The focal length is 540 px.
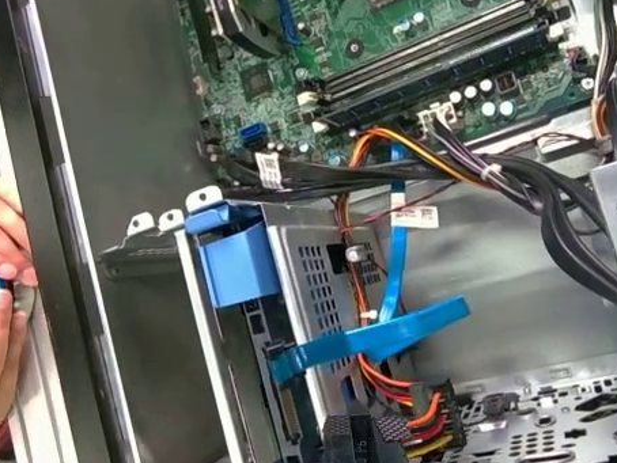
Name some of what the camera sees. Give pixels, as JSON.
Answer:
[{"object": "flat blue cable", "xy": [371, 337]}]

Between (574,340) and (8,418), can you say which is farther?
(8,418)

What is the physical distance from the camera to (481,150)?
31.3cm

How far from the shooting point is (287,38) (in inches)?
13.66

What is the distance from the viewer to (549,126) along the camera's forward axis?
0.301 metres

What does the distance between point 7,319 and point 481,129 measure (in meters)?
0.403

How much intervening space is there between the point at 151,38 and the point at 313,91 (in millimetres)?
115

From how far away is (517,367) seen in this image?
319mm

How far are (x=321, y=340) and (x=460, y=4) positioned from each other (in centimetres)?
23.8

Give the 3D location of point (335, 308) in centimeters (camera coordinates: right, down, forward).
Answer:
(1.3, 3.7, 25.4)

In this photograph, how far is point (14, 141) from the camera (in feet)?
0.793

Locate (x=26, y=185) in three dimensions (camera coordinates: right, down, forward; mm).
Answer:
(-123, -20, 238)

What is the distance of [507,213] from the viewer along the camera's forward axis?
322mm

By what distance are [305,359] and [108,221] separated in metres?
0.133

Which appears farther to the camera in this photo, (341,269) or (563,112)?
(563,112)

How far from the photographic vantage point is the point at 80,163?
0.246 m

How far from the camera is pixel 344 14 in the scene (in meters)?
0.346

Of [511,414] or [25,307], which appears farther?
[25,307]
